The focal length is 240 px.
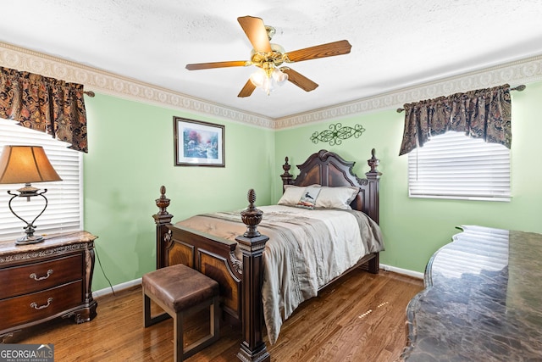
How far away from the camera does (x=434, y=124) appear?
9.65ft

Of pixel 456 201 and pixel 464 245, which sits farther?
pixel 456 201

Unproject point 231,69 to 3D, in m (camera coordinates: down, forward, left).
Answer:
(-1.26, 2.66, 0.44)

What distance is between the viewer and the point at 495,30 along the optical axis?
199 cm

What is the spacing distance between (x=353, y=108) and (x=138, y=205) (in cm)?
342

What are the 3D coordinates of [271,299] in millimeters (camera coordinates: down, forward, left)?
(860, 1714, -3)

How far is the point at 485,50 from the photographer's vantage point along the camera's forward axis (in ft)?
7.54

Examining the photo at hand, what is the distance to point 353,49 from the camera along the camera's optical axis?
89.4 inches

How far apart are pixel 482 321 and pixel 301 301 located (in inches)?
57.5

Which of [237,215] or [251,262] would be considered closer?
[251,262]

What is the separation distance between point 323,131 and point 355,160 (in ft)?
2.59

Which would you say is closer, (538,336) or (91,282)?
(538,336)

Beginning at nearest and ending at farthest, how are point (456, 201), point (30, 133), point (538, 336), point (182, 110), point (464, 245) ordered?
point (538, 336), point (464, 245), point (30, 133), point (456, 201), point (182, 110)

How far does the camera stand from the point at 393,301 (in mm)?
2568

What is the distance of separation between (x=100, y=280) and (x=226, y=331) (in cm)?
169

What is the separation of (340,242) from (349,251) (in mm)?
214

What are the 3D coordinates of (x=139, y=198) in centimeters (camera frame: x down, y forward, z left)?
(23, 302, 168)

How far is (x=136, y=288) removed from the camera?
2.92 m

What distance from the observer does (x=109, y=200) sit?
2787mm

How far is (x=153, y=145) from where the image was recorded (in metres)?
3.15

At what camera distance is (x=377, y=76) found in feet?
9.45

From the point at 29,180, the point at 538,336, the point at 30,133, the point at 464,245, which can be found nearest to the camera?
the point at 538,336

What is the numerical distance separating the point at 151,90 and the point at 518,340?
3738 mm
